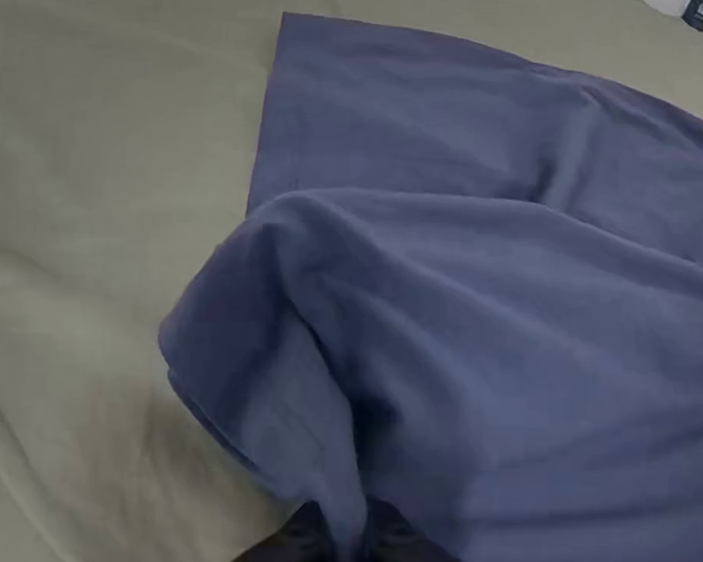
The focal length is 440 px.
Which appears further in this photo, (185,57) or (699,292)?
(185,57)

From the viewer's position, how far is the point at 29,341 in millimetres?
134

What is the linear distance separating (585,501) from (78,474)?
18.5 cm

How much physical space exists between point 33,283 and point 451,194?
18.5 centimetres

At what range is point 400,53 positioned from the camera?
0.261m

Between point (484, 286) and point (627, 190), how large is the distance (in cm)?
14.2

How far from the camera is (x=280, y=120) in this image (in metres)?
0.211

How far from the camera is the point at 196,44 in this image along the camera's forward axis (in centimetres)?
25.3

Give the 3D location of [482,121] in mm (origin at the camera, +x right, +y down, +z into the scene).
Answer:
(74, -91, 234)

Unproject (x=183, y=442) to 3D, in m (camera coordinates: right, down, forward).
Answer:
(-0.053, 0.050, 0.126)

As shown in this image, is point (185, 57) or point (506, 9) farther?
point (506, 9)

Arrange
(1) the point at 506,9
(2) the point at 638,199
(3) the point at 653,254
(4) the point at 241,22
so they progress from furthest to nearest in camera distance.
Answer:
(1) the point at 506,9 > (4) the point at 241,22 > (2) the point at 638,199 > (3) the point at 653,254

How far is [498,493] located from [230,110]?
21.4 cm

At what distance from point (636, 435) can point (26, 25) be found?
0.519m

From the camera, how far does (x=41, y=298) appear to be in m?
0.144

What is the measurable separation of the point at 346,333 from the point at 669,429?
0.155 meters

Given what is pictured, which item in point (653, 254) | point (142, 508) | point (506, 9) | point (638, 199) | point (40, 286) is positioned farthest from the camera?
point (506, 9)

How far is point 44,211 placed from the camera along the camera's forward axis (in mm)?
166

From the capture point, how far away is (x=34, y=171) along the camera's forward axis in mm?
179

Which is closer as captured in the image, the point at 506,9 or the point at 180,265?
the point at 180,265

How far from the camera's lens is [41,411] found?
0.398 feet

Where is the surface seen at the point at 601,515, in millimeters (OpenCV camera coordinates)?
(101, 92, 141)

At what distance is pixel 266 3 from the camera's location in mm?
303
